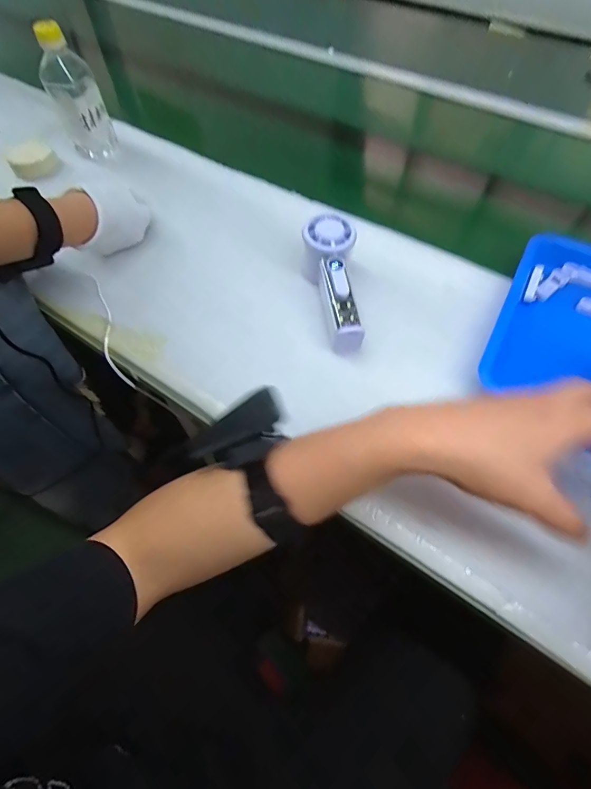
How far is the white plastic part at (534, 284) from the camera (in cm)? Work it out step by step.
Opposite edges: (540, 264), (527, 303)
True size ≈ 4.7 cm
Size in pixels = √((540 − 527)² + (303 − 264)²) = 41 px
Focal length ≈ 380 px
Distance from the camera = focal length × true size / size in pixels = 380 × 4.7 / 41 = 43.6 cm
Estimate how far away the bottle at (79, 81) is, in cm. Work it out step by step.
Opposite edges: (38, 20), (109, 158)
True size ≈ 21.5 cm
Size in pixels = √((109 − 38)² + (158 − 20)²) = 155 px
Distance from the camera = focal length × true size / size in pixels = 380 × 21.5 / 155 = 52.7 cm
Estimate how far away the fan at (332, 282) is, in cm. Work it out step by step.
Opposite edges: (328, 212), (338, 353)
True size ≈ 15.1 cm
Size in pixels = √((338 − 328)² + (353 − 212)²) = 141 px
Distance from the camera = focal length × true size / size in pixels = 380 × 15.1 / 141 = 40.7 cm
